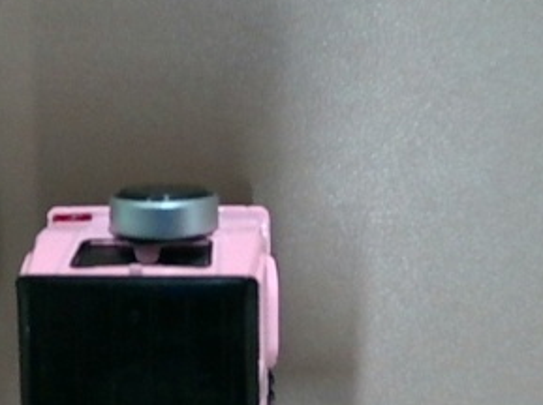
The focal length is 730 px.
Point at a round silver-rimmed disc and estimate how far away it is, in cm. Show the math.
Location: (145, 212)
Edge pixels: (111, 212), (217, 212)
Size in pixels = 217 − 111 = 106 px
Physical size ≈ 2.0 cm
Depth = focal length × physical size / size in pixels = 730 × 2.0 / 106 = 13.8 cm
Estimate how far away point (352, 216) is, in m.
0.168
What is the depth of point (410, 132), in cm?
16.4
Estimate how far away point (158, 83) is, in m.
0.167
